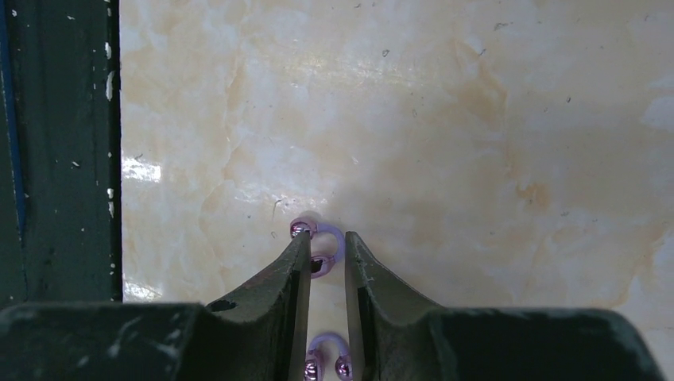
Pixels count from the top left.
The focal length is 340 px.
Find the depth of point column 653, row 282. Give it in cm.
14.6
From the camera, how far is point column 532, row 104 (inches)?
5.5
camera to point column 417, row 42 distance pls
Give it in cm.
14.4
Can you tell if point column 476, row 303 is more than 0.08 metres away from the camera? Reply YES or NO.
YES.
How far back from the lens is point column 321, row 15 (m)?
0.150
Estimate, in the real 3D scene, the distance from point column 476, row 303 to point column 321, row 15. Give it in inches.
6.0
